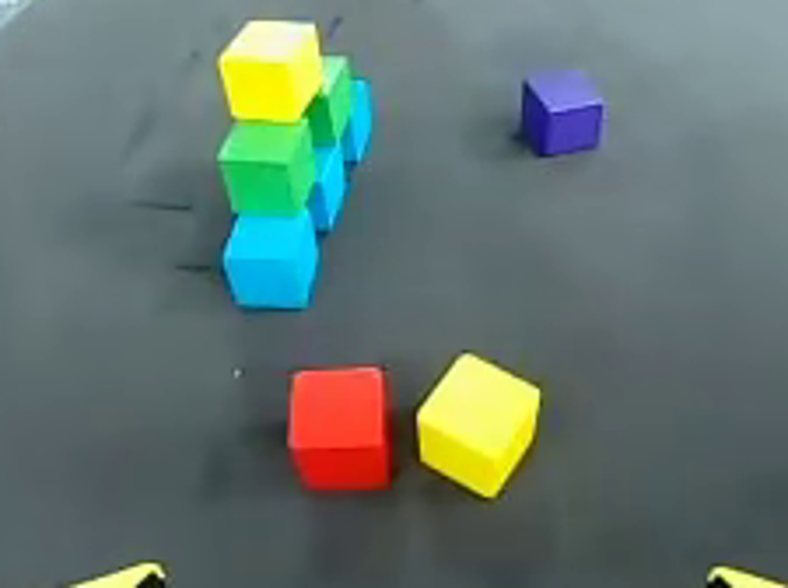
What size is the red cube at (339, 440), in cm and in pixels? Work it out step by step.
Physical span ≈ 4.0 cm
Opposite edges: (339, 372), (339, 488)
Apparent span = 488 − 372 = 116 px
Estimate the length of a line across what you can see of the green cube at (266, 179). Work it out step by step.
Physical span ≈ 3.5 cm
Opposite edges: (266, 124), (266, 211)
Apparent span = 211 − 124 = 87 px
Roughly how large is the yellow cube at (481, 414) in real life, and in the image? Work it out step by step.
Physical span ≈ 3.9 cm
Opposite edges: (448, 474), (504, 373)
Apparent span = √((504 − 448)² + (474 − 373)²) = 115 px
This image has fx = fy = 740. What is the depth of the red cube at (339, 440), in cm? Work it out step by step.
Distance = focal length × physical span / apparent span = 740 × 4.0 / 116 = 25.5 cm
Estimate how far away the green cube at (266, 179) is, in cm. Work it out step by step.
Distance = focal length × physical span / apparent span = 740 × 3.5 / 87 = 29.8 cm
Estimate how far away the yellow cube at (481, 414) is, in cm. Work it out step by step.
Distance = focal length × physical span / apparent span = 740 × 3.9 / 115 = 25.1 cm
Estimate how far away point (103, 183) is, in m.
0.37
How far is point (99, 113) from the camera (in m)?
0.41
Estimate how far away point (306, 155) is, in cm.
29.2
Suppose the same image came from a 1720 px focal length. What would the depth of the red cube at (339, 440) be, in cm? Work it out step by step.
Distance = focal length × physical span / apparent span = 1720 × 4.0 / 116 = 59.3 cm
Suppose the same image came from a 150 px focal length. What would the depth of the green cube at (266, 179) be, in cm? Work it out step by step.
Distance = focal length × physical span / apparent span = 150 × 3.5 / 87 = 6.0 cm
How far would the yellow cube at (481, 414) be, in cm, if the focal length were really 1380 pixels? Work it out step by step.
Distance = focal length × physical span / apparent span = 1380 × 3.9 / 115 = 46.8 cm
